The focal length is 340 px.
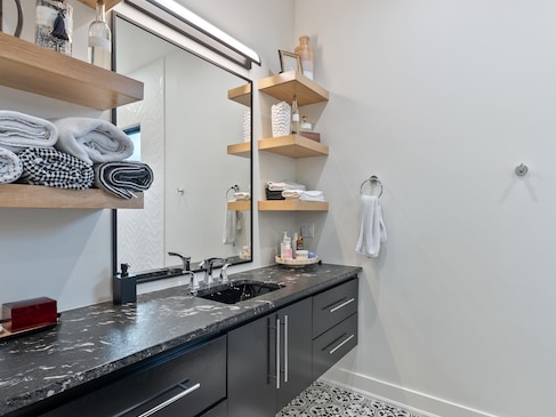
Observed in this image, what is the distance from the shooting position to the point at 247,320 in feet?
4.59

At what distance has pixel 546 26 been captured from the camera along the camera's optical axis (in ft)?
5.98

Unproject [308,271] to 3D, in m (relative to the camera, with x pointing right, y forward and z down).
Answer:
(0.21, 2.26, 0.42)

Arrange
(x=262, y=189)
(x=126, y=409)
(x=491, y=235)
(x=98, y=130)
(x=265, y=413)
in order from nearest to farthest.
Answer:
(x=126, y=409) < (x=98, y=130) < (x=265, y=413) < (x=491, y=235) < (x=262, y=189)

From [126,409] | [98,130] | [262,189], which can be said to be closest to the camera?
[126,409]

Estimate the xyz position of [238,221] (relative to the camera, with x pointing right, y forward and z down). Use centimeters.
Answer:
(-26, 220, 8)

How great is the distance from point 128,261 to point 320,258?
146 cm

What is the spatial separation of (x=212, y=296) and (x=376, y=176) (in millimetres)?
1360

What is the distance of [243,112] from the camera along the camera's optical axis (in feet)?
7.41

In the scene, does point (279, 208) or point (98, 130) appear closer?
point (98, 130)

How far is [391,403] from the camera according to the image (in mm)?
2252

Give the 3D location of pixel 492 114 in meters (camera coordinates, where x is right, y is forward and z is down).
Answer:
(1.22, 1.95, -0.53)

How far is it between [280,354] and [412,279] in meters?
1.09

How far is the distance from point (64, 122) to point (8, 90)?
0.27 metres

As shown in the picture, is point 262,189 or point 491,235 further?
point 262,189

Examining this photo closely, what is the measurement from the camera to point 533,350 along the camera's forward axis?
1840mm

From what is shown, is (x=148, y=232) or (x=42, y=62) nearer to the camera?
(x=42, y=62)

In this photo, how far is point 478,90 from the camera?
200 cm

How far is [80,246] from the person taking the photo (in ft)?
4.47

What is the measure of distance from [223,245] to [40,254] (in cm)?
102

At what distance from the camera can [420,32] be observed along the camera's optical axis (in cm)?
220

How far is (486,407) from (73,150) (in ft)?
8.12

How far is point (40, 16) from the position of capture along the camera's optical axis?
3.59 feet
